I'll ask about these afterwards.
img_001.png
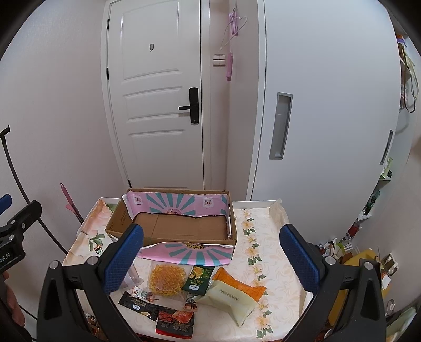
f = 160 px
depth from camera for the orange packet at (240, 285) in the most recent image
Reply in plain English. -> I'd say 275 mm.
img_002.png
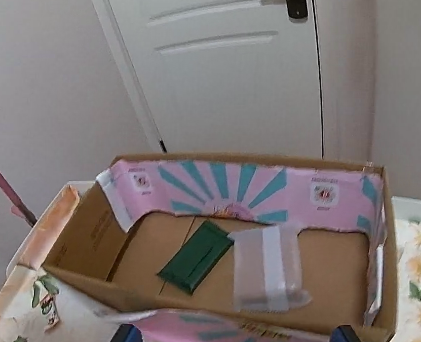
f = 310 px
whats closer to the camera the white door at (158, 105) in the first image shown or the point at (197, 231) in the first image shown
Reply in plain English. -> The point at (197, 231) in the first image shown is closest.
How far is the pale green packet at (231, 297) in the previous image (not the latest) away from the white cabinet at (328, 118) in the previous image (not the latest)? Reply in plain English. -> 541 mm or so.
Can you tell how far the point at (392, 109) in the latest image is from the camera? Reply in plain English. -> Depth: 605 mm.
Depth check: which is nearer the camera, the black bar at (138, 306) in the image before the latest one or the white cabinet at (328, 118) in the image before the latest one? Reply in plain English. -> The black bar, it seems.
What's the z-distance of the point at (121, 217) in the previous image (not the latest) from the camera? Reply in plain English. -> The point at (121, 217) in the previous image (not the latest) sits about 393 mm away.
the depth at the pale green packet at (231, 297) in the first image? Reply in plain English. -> About 249 mm.
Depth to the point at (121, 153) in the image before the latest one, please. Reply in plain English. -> Roughly 1281 mm.
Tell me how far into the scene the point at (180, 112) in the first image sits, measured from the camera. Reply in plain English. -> That's 1100 mm.
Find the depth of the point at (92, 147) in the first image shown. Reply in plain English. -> The depth is 945 mm.
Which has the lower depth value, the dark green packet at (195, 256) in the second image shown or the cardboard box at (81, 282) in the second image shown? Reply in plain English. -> The cardboard box is the nearer one.
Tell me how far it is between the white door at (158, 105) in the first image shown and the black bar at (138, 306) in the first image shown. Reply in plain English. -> That's roughly 1190 mm.
